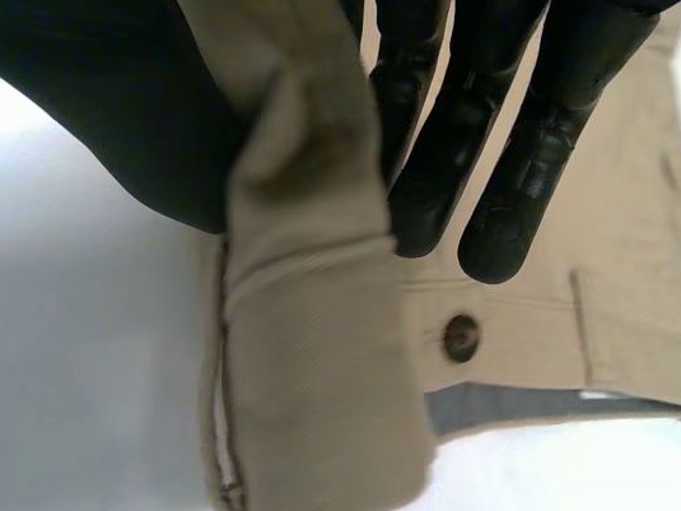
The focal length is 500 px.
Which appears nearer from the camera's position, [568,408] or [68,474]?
[68,474]

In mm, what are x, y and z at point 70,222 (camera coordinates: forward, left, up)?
(144, 78, 10)

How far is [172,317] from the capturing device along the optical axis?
0.151 meters

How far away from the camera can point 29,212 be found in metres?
0.140

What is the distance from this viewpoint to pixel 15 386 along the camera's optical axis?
0.416ft

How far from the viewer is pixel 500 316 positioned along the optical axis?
0.744 ft

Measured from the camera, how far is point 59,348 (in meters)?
0.134

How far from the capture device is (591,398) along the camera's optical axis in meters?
0.237

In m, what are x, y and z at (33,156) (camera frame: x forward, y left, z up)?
(0.144, 0.089, 0.029)

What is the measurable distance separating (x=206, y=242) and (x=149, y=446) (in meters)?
0.063

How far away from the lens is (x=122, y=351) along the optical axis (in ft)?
0.465

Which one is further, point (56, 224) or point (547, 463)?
point (547, 463)

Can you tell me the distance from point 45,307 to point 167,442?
0.165 ft

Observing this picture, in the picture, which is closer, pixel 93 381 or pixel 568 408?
pixel 93 381

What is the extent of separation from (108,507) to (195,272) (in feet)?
0.228

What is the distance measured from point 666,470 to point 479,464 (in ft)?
0.450

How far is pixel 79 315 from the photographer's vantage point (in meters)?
0.139

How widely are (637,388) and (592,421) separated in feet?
0.121

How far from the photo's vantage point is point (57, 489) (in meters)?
0.125

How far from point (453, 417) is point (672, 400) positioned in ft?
0.510

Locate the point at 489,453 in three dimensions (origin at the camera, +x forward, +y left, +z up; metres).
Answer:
(0.200, -0.060, -0.080)
